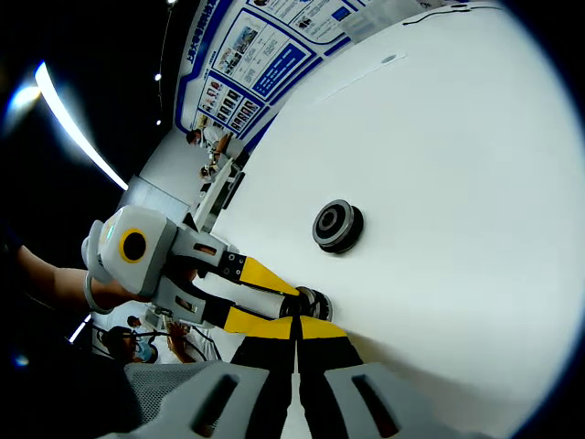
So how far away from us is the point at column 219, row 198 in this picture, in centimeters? about 221 centimeters
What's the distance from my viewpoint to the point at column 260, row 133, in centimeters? about 304 centimeters
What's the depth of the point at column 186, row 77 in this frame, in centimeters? about 201 centimeters
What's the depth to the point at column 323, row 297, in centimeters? about 14 centimeters
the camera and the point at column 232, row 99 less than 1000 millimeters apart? no
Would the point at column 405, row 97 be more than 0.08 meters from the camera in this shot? yes
